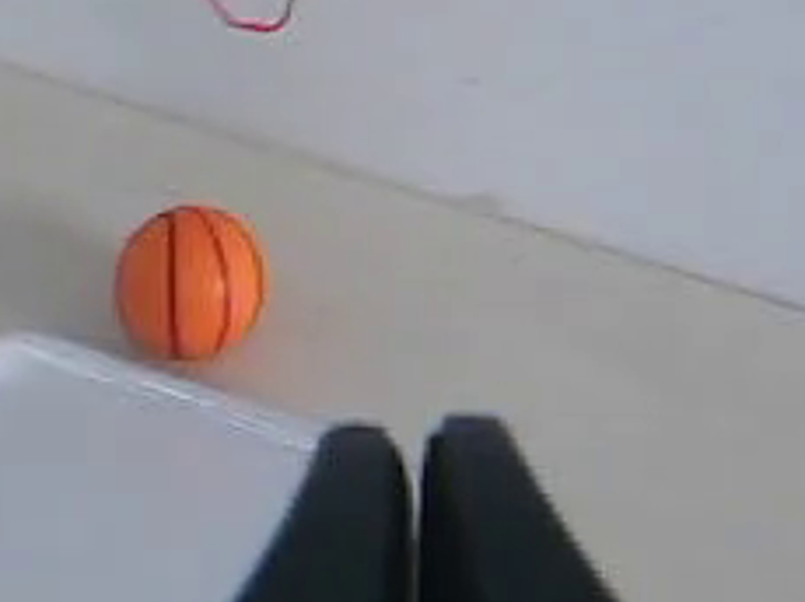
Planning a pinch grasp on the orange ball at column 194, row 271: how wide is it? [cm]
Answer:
Approximately 5.6cm.
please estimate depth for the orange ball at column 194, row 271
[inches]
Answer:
Approximately 25.9in.
